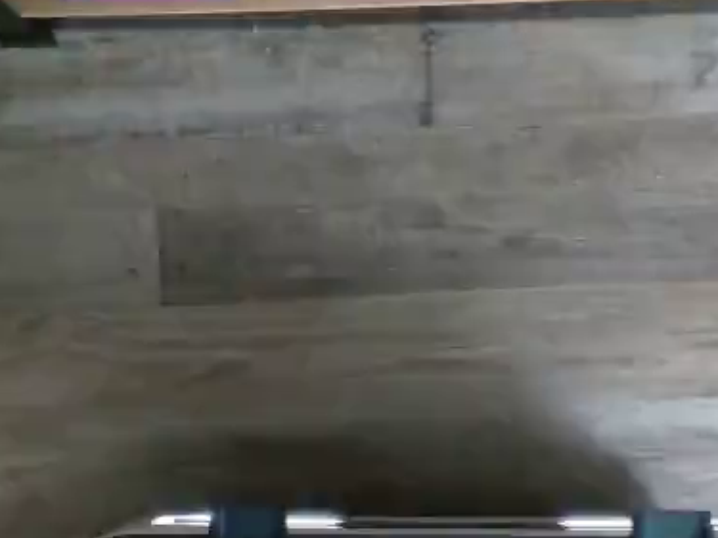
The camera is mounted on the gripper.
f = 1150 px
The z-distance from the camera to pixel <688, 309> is 97.7 centimeters.
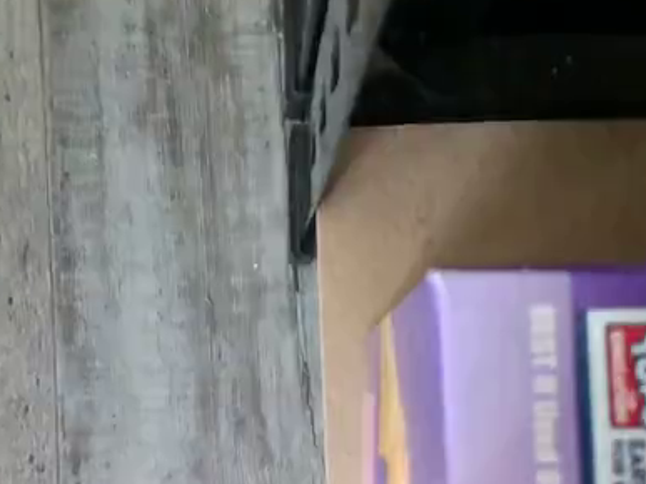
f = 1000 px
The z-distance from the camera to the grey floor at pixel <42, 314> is 35.9 centimeters.
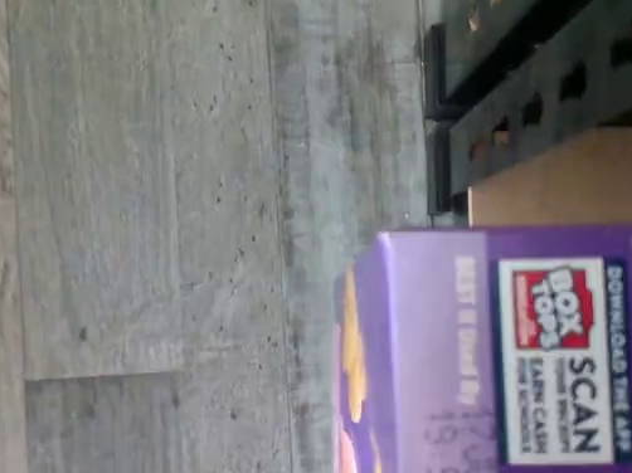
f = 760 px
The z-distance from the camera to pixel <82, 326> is 41.3 centimeters.
